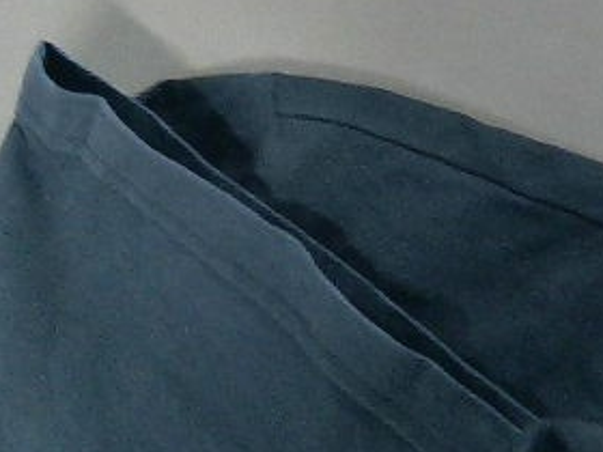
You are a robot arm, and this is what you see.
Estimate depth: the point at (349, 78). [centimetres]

The depth is 30.5 cm.

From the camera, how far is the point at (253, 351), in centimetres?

It's 28.3 cm away.

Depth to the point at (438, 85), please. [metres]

Roughly 0.296 m.

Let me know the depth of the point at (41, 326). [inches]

The point at (41, 326) sits about 12.0 in away.

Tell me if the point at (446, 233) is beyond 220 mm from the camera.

Yep

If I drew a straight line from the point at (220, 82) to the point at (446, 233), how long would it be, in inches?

approx 3.5 in

